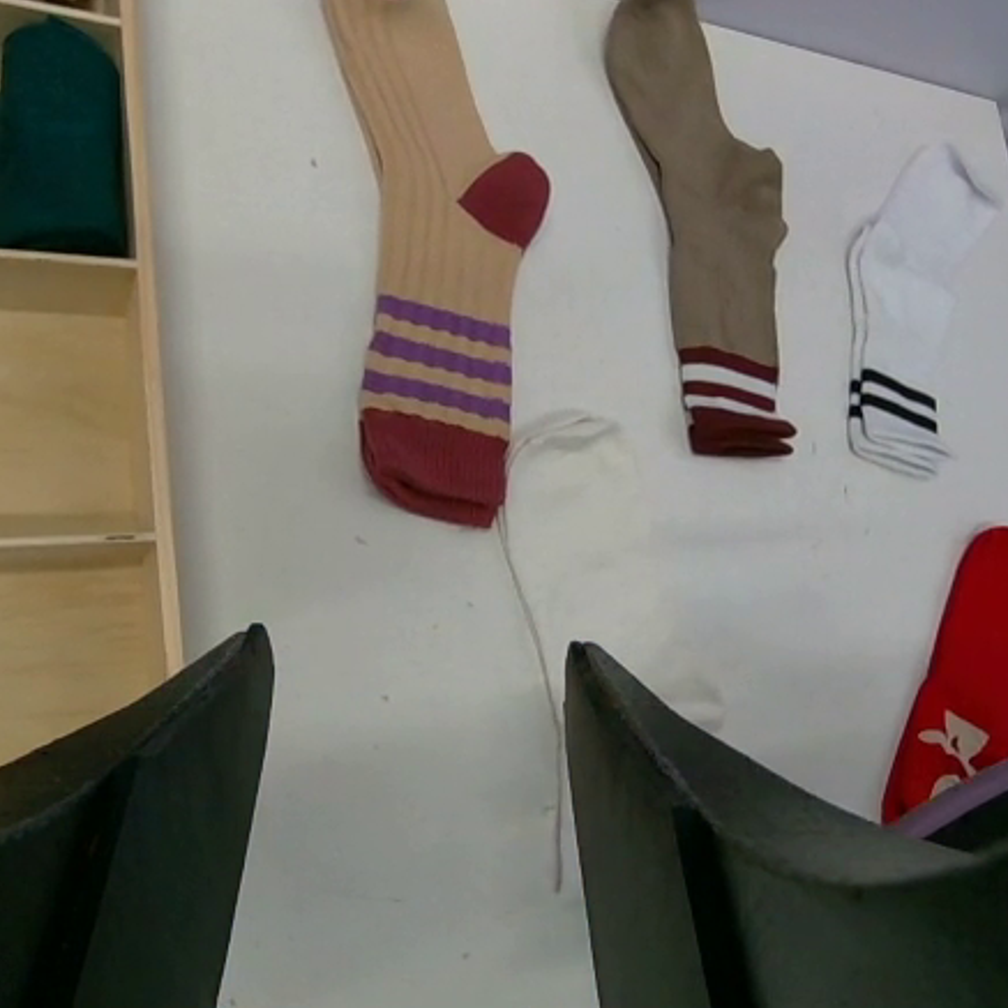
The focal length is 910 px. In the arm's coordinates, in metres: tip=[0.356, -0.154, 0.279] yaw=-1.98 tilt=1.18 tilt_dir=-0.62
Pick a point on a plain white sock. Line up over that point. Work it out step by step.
Plain white sock: pixel (607, 570)
Where the gripper would land: (161, 725)
Offset right in the picture ≈ 0.226 m
Offset up in the picture ≈ 0.090 m
Picture right, in the arm's axes = (cos(yaw), sin(yaw)) = (cos(-1.98), sin(-1.98)) = (-0.398, -0.917)
Picture up, in the arm's axes = (-sin(yaw), cos(yaw)) = (0.917, -0.398)
Move = offset right × picture right + offset up × picture up = 0.226 × (-0.398, -0.917) + 0.090 × (0.917, -0.398) = (-0.007, -0.243) m
Target = tip + move = (0.356, -0.154) + (-0.007, -0.243) = (0.349, -0.397) m
Distance to move = √((-0.007)² + (-0.243)²) = 0.243 m
Lined up already (within 0.02 m)? 0.243 ≥ 0.02, so no
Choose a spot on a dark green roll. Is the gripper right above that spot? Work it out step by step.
Dark green roll: pixel (49, 164)
Where the gripper would land: (161, 725)
Offset right in the picture ≈ -0.070 m
Offset up in the picture ≈ 0.209 m
Picture right, in the arm's axes = (cos(yaw), sin(yaw)) = (cos(-1.98), sin(-1.98)) = (-0.398, -0.917)
Picture up, in the arm's axes = (-sin(yaw), cos(yaw)) = (0.917, -0.398)
Move = offset right × picture right + offset up × picture up = -0.070 × (-0.398, -0.917) + 0.209 × (0.917, -0.398) = (0.220, -0.019) m
Target = tip + move = (0.356, -0.154) + (0.220, -0.019) = (0.576, -0.173) m
Distance to move = √(0.220² + (-0.019)²) = 0.221 m
Lined up (within 0.02 m)? 0.221 ≥ 0.02, so no
